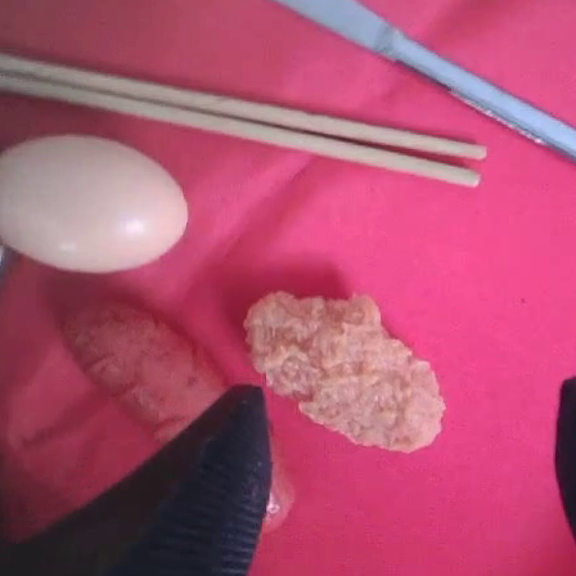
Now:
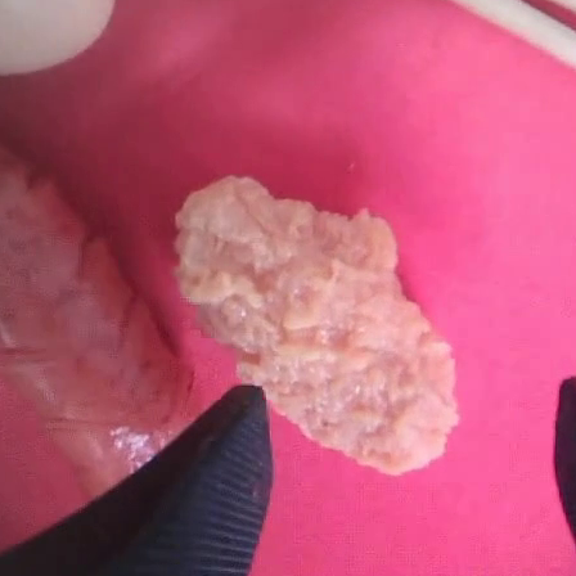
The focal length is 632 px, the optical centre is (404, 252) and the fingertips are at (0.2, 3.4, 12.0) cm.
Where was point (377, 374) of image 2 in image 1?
[386, 385]
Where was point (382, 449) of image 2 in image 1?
[402, 434]
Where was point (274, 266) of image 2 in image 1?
[309, 335]
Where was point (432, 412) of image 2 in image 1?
[426, 402]
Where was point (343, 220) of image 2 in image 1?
[343, 301]
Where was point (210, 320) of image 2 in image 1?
[278, 379]
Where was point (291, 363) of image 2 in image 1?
[331, 389]
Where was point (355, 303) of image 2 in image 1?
[362, 344]
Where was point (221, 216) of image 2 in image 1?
[271, 315]
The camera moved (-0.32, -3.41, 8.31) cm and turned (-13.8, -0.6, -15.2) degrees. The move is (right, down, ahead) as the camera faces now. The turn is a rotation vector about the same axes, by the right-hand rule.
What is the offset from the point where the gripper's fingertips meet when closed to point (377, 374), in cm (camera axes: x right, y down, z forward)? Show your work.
In image 1: (386, 385)
Lens distortion: small
Corrected for the turn = (386, 385) rotated by (13.8, 0.6, 15.2) degrees = (379, 224)
Disparity in y = 224 - 374 = -150 px
Pixels from centre = 224 - 252 = -28 px
Depth = (focal length * move down - pixels from centre * move ahead) / disparity = (632 * (-3.41) - (-28) * 8.31) / (-150) = (-2155.12 - (-232.68)) / (-150) = -1922.44 / (-150) = 12.8 cm
Right of the camera = (x - centre x) * depth / focal length = (377 - 404) * 12.8 / 632 = -0.5 cm
Down from the camera = (y - centre y) * depth / focal length = (374 - 252) * 12.8 / 632 = 2.5 cm
Offset = (right, down, depth) - fingertips = (-0.5, 2.5, 12.8) - (0.2, 3.4, 12.0) = (-0.7, -0.9, 0.8) cm
Between the fingers? maybe
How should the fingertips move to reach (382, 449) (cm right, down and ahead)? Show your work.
In image 1: (402, 434)
Lens distortion: small
Corrected for the turn = (402, 434) rotated by (13.8, 0.6, 15.2) degrees = (382, 273)
Disparity in y = 273 - 449 = -176 px
Pixels from centre = 273 - 252 = 21 px
Depth = (focal length * move down - pixels from centre * move ahead) / disparity = (632 * (-3.41) - 21 * 8.31) / (-176) = (-2155.12 - 174.51) / (-176) = -2329.63 / (-176) = 13.2 cm
Right of the camera = (x - centre x) * depth / focal length = (382 - 404) * 13.2 / 632 = -0.5 cm
Down from the camera = (y - centre y) * depth / focal length = (449 - 252) * 13.2 / 632 = 4.1 cm
Offset = (right, down, depth) - fingertips = (-0.5, 4.1, 13.2) - (0.2, 3.4, 12.0) = (-0.7, 0.7, 1.2) cm
Between the fingers? maybe
